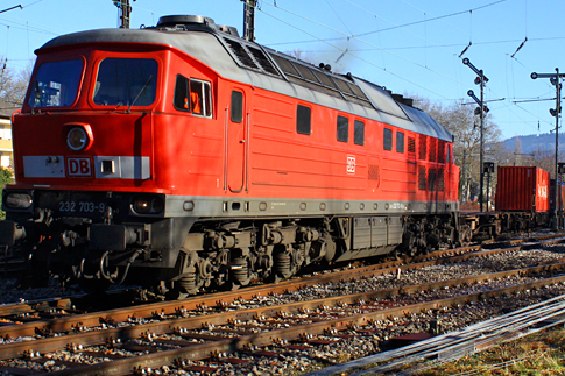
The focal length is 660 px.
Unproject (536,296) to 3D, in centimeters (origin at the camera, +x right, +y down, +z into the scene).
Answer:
(519, 221, 1346)

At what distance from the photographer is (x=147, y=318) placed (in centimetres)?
971

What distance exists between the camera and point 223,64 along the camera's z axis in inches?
413

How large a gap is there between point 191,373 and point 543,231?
112 feet

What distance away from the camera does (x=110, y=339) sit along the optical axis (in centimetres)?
832

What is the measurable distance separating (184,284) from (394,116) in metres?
8.84

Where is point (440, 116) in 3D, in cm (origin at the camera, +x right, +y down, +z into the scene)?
(1873, -841, 7692)

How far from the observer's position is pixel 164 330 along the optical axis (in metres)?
8.95

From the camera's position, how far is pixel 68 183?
9728 mm

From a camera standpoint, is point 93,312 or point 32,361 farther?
point 93,312

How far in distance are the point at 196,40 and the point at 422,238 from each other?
11.9 metres

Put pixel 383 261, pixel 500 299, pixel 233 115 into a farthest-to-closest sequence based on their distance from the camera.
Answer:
pixel 383 261 → pixel 500 299 → pixel 233 115

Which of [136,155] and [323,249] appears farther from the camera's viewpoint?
[323,249]

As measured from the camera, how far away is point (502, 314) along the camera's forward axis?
11.0 meters

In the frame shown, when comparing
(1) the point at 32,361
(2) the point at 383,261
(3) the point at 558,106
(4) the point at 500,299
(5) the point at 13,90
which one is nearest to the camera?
(1) the point at 32,361

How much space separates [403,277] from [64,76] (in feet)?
29.8

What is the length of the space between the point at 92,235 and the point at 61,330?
127 centimetres

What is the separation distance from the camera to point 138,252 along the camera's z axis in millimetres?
9274

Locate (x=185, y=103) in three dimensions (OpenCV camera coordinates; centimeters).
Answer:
(-143, -127, 972)

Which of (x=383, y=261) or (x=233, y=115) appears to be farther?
(x=383, y=261)

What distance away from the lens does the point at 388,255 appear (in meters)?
19.8

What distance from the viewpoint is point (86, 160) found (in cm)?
956

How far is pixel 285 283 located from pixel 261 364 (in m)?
5.50
